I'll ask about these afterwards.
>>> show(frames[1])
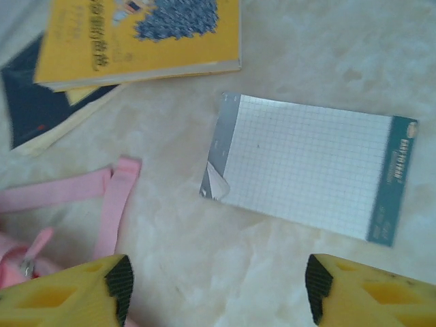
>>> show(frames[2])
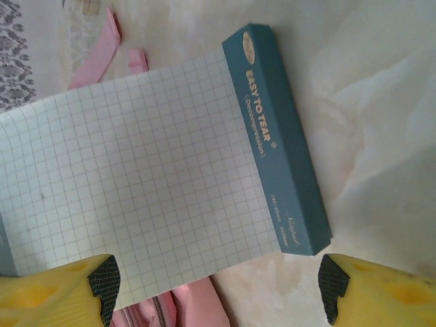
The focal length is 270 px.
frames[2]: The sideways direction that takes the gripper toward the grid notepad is left.
